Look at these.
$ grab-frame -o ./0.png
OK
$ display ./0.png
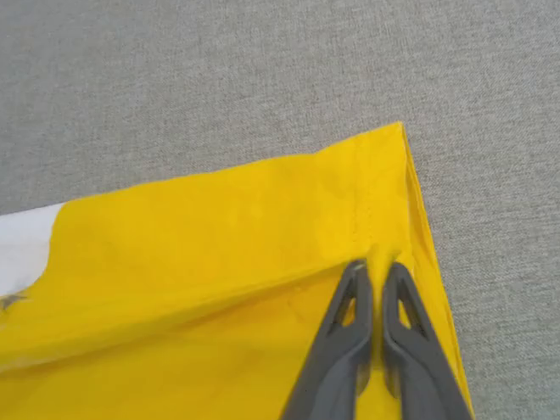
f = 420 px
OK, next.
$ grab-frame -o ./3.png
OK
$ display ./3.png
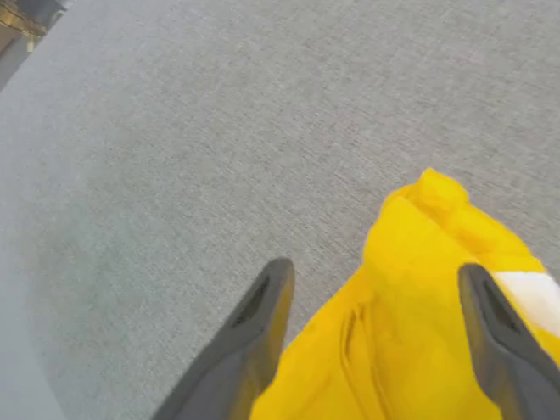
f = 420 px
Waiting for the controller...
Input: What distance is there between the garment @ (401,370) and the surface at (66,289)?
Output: Around 23.2 centimeters
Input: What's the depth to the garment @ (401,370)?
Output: Around 12.8 centimeters
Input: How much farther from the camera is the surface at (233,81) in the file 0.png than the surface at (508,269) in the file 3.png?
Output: 7.8 centimeters
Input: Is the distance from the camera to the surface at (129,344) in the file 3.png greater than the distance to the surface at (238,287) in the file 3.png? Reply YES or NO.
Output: YES
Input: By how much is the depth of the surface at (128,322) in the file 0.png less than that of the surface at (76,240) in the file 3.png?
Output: 14.1 centimeters
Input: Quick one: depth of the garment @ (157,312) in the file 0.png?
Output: Around 15.3 centimeters
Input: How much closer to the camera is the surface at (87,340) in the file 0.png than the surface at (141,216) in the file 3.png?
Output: 10.6 centimeters
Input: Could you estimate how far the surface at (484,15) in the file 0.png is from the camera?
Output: Around 17.2 centimeters
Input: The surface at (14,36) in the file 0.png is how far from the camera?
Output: Around 27.5 centimeters
